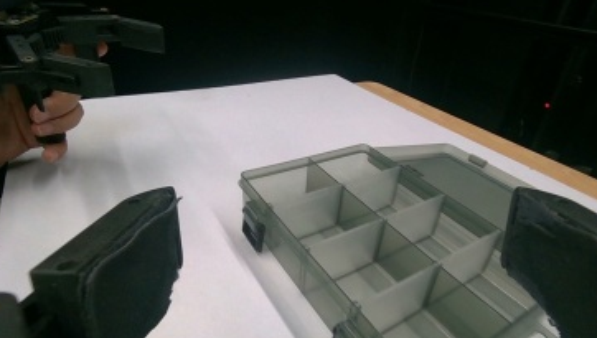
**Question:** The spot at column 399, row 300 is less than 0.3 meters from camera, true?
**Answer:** yes

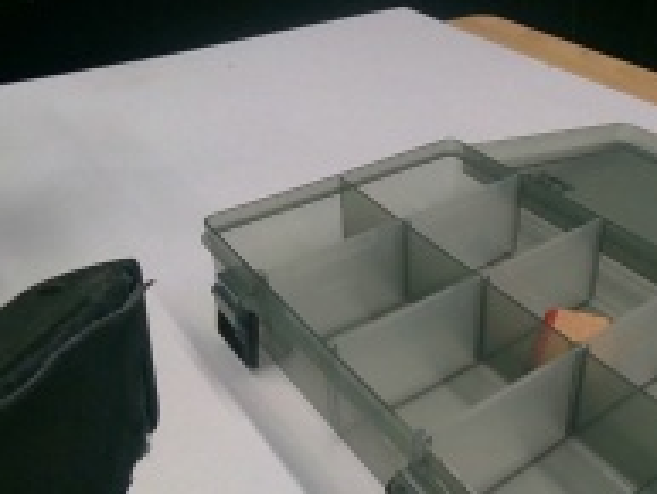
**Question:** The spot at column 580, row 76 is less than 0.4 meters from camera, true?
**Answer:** no

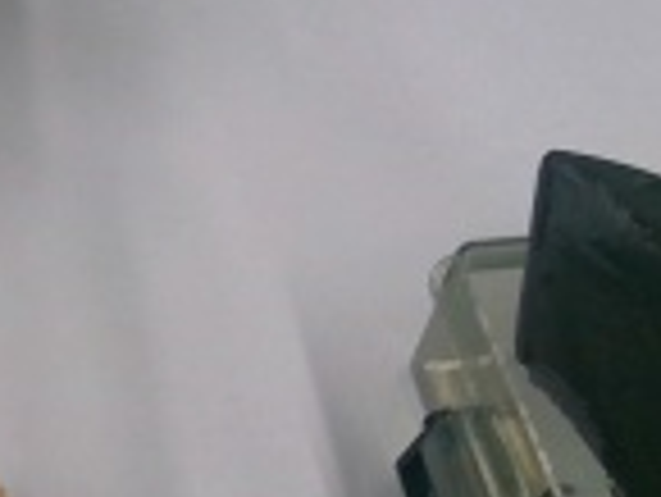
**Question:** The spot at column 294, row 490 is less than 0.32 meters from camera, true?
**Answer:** yes

